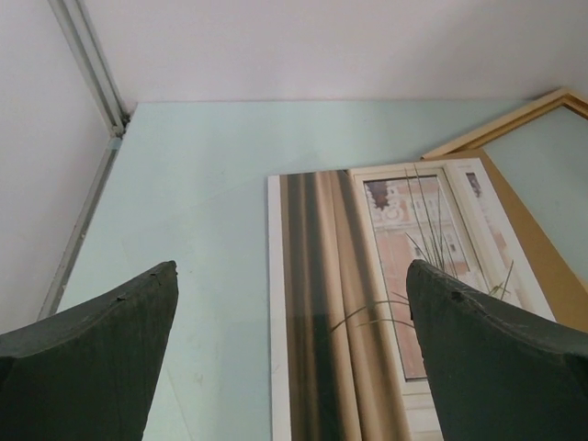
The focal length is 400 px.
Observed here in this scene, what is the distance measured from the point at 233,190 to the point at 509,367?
494mm

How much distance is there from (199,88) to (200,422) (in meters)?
0.503

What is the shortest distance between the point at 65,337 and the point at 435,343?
3.87 inches

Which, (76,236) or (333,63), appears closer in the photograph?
(76,236)

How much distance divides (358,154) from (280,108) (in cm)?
16.4

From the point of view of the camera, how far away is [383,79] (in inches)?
25.56

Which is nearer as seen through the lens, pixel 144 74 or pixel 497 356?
pixel 497 356

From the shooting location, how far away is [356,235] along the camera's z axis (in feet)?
1.621

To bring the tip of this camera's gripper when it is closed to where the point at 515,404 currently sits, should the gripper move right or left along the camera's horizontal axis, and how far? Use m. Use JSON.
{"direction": "right", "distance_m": 0.044}

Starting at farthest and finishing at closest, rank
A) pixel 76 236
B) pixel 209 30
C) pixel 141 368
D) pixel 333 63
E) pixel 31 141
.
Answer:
pixel 333 63
pixel 209 30
pixel 76 236
pixel 31 141
pixel 141 368

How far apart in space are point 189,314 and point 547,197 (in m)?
0.496

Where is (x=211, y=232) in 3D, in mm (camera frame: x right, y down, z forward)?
(-105, 16, 506)

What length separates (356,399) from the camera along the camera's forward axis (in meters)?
0.377

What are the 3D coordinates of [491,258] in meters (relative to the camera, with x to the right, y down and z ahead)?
(0.232, 0.045, 0.460)

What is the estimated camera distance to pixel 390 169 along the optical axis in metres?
0.557

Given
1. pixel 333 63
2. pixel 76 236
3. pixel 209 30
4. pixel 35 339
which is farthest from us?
pixel 333 63

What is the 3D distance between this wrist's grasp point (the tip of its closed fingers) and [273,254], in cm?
33.4

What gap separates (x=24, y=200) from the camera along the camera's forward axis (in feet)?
1.486

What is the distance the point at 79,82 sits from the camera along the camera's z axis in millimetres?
579

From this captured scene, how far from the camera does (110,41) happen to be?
1.928 feet

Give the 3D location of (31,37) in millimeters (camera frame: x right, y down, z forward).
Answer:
(-315, -220, 471)

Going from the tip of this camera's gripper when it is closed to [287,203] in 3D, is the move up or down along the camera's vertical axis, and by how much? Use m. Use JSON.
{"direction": "up", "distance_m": 0.042}

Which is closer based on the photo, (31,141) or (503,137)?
(31,141)

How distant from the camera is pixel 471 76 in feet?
2.128

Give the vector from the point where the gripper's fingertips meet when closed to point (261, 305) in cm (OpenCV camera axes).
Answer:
(-3.5, 7.5, 29.2)

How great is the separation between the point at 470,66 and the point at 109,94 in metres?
0.585

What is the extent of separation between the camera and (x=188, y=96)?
26.25 inches
